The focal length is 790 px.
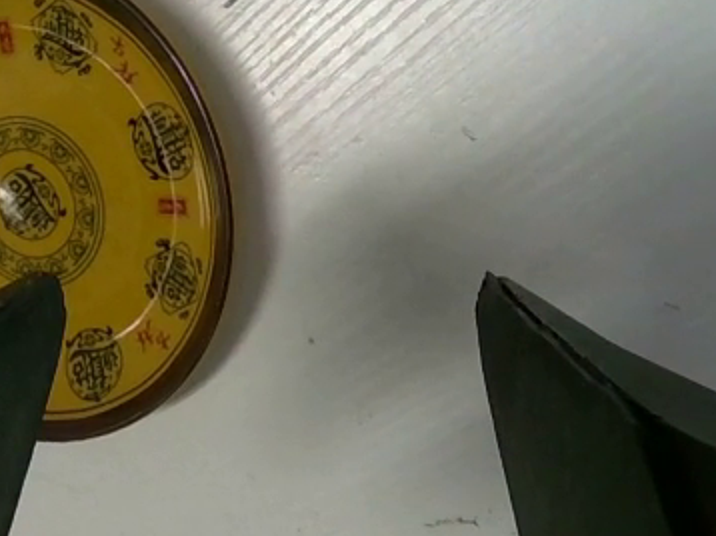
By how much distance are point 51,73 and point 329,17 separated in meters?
0.086

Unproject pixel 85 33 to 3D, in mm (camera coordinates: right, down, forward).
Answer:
(-78, -67, 215)

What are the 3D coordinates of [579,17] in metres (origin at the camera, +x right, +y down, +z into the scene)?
(0.053, -0.060, 0.187)

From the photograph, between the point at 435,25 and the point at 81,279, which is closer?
the point at 435,25

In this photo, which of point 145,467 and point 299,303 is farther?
point 145,467

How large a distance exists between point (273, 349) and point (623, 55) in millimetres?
125

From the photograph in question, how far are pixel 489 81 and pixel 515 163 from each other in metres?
0.022

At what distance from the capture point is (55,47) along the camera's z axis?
0.219 metres

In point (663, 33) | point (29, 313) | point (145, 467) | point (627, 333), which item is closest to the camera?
point (29, 313)

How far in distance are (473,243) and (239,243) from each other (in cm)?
6.7

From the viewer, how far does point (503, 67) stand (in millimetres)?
195

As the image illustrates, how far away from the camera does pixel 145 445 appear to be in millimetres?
256

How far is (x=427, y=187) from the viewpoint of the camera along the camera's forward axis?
208 mm

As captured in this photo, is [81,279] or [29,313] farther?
[81,279]

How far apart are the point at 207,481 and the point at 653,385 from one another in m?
0.187

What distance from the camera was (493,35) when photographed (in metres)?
0.193

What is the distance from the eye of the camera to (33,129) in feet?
0.754

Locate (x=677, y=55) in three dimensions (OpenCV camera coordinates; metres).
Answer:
(0.074, -0.050, 0.184)

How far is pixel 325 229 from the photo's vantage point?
0.219 meters

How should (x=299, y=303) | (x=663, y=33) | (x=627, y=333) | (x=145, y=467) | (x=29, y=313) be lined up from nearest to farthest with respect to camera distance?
(x=29, y=313) < (x=663, y=33) < (x=627, y=333) < (x=299, y=303) < (x=145, y=467)

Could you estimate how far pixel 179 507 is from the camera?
26.0 centimetres

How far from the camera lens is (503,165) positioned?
20.2 centimetres

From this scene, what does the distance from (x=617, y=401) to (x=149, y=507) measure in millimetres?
209
